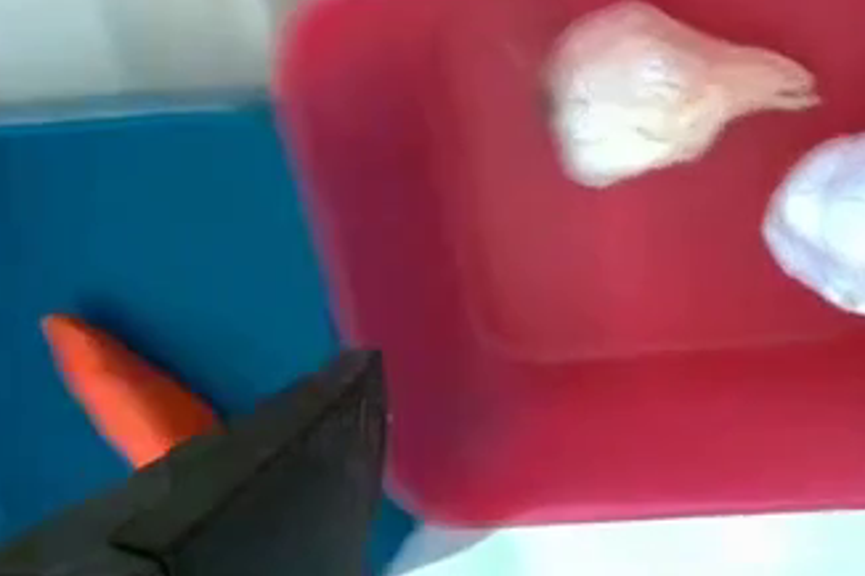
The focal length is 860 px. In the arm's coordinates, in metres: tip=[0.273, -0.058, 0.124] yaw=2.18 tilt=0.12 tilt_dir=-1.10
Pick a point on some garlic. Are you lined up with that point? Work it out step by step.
Garlic: at (654, 83)
Going straight down, the gripper lands at: (659, 156)
Error right in the image ≈ -0.002 m
Error up in the image ≈ 0.026 m
Image right, in the arm's axes = (cos(yaw), sin(yaw)) = (cos(2.18), sin(2.18)) = (-0.572, 0.820)
Image up, in the arm's axes = (-sin(yaw), cos(yaw)) = (-0.820, -0.572)
Move = error right * image right + error up * image up = -0.002 * (-0.572, 0.820) + 0.026 * (-0.820, -0.572) = (-0.020, -0.017) m
Target = tip + move = (0.273, -0.058) + (-0.020, -0.017) = (0.253, -0.075) m
Length of the move = sqrt((-0.020)^2 + (-0.017)^2) = 0.026 m
Lined up (within 0.02 m)? 0.026 >= 0.02, so no
